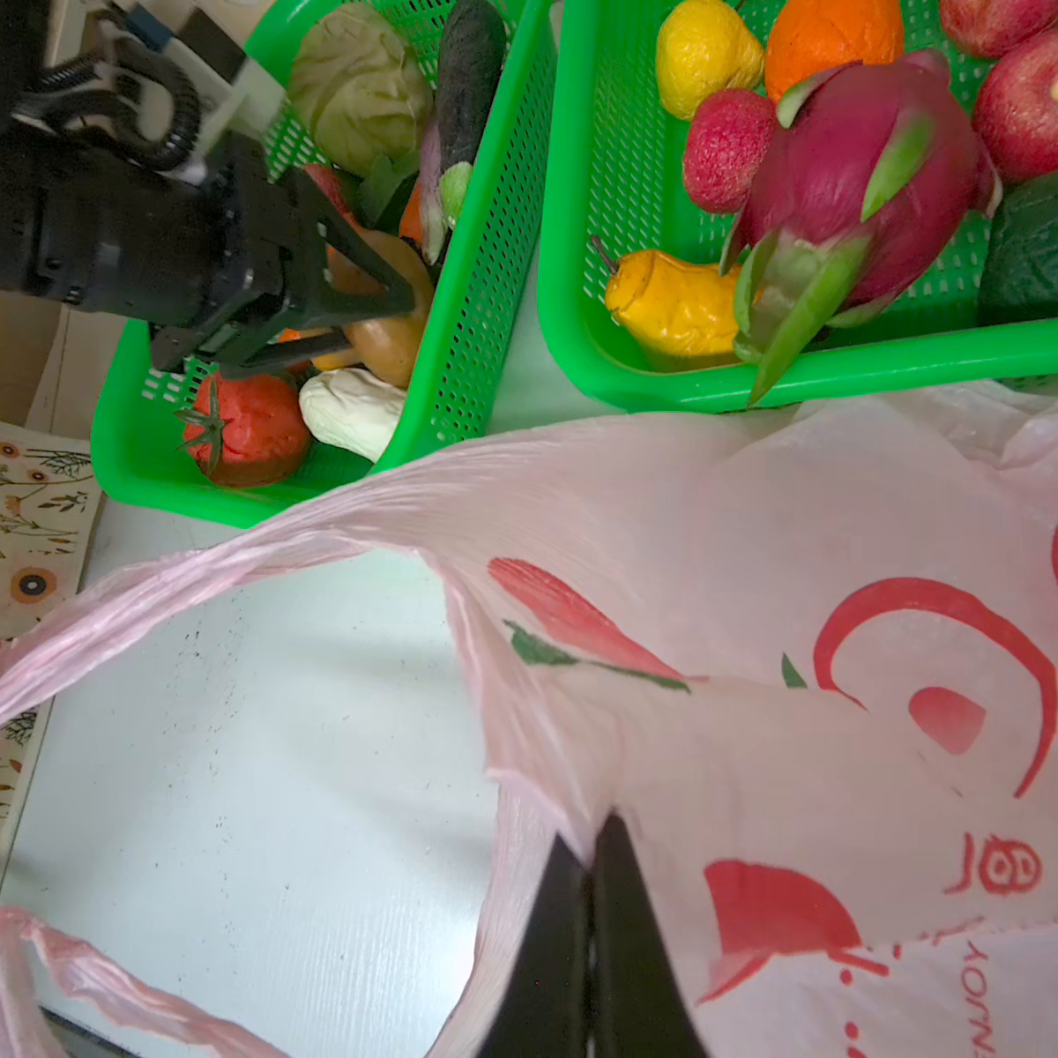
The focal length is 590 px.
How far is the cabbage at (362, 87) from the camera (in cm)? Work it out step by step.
Actual size ≈ 8.7 cm
Edge pixels: (307, 130), (411, 50)
Apparent size = √((411 - 307)² + (130 - 50)²) = 131 px
Distance from the camera = focal length · actual size / apparent size = 590 · 8.7 / 131 = 39.2 cm
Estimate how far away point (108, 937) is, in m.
0.38
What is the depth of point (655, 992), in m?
0.06
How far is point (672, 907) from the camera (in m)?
0.10
